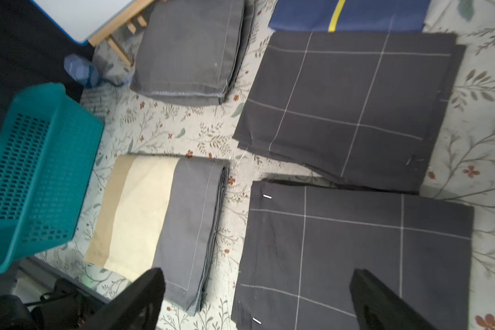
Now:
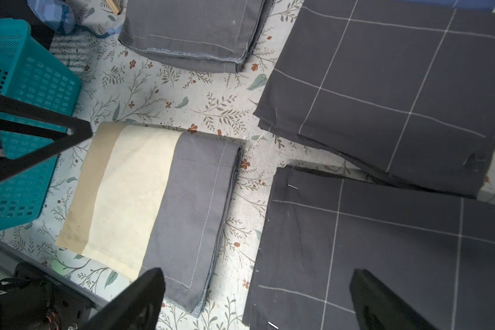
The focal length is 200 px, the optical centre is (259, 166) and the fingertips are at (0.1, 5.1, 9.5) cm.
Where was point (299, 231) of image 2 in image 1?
[274, 235]
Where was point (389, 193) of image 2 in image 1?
[343, 195]
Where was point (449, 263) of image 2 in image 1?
[395, 252]
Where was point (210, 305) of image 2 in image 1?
[206, 307]
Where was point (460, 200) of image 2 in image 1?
[400, 197]
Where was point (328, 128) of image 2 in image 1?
[293, 143]
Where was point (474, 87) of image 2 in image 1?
[409, 97]
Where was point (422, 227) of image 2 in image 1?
[372, 223]
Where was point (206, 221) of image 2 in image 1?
[199, 231]
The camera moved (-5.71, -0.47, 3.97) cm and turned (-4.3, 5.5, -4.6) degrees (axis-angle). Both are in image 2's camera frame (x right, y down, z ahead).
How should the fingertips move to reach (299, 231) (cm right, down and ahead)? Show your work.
Match in image 1: (274, 235)
Lens distortion: small
Corrected for the turn = (274, 235) rotated by (4.3, -5.5, 4.6) degrees = (250, 219)
Disparity in x = 250 - 299 = -49 px
Pixels from centre = 250 - 259 = -9 px
Depth = (focal length × move right - pixels from centre × move ahead) / disparity = (200 × (-5.71) - (-9) × 3.97) / (-49) = (-1142 - (-35.73)) / (-49) = -1106.27 / (-49) = 22.6 cm
Right of the camera ≈ 4.5 cm
Down from the camera ≈ 7.0 cm
Offset = (right, down, depth) - fingertips = (4.5, 7.0, 22.6) - (0.1, 5.1, 9.5) = (4.4, 1.9, 13.1) cm
Would the fingertips close on that exact spot? no
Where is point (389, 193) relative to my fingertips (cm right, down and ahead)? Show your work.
Match in image 1: (343, 195)
Lens distortion: small
Corrected for the turn = (343, 195) rotated by (4.3, -5.5, 4.6) degrees = (319, 185)
Disparity in x = 319 - 389 = -70 px
Pixels from centre = 319 - 259 = 60 px
Depth = (focal length × move right - pixels from centre × move ahead) / disparity = (200 × (-5.71) - 60 × 3.97) / (-70) = (-1142 - 238.2) / (-70) = -1380.2 / (-70) = 19.7 cm
Right of the camera ≈ 12.9 cm
Down from the camera ≈ 2.5 cm
Offset = (right, down, depth) - fingertips = (12.9, 2.5, 19.7) - (0.1, 5.1, 9.5) = (12.8, -2.6, 10.2) cm
Would the fingertips close on that exact spot? no
